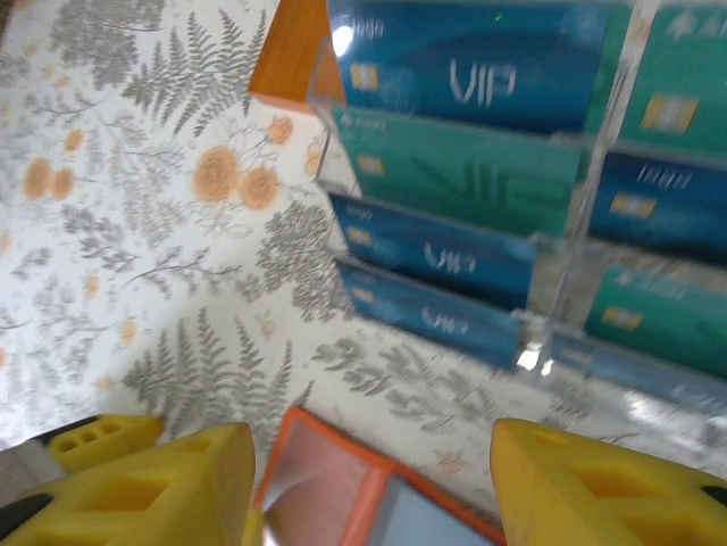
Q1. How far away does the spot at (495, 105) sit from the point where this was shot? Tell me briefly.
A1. Seen from the camera, the spot at (495, 105) lies at a depth of 0.139 m.

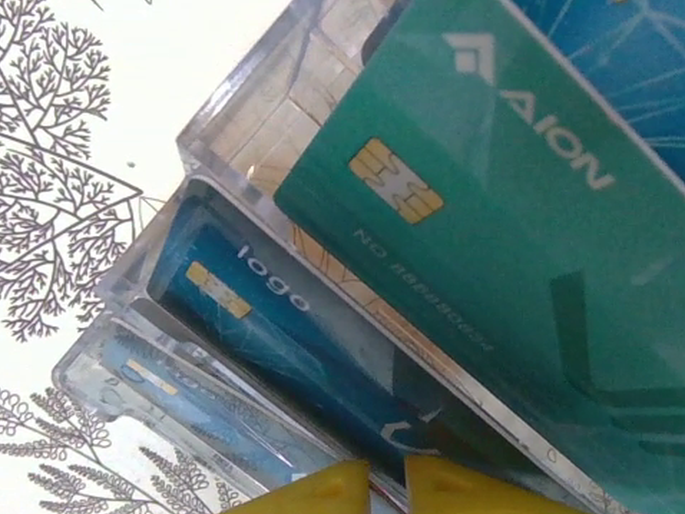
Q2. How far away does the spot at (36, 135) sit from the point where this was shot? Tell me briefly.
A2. Seen from the camera, the spot at (36, 135) lies at a depth of 0.128 m.

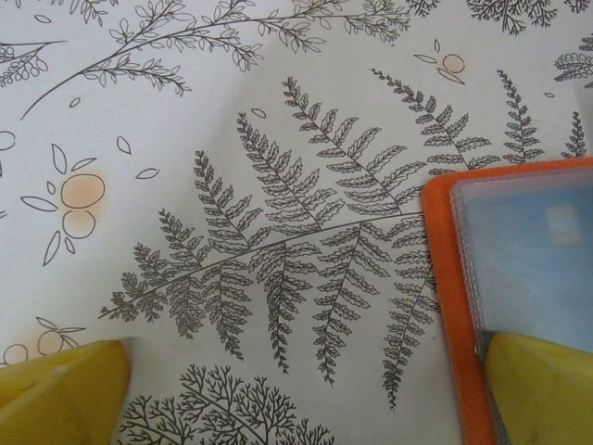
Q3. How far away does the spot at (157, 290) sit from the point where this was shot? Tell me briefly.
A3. Seen from the camera, the spot at (157, 290) lies at a depth of 0.102 m.

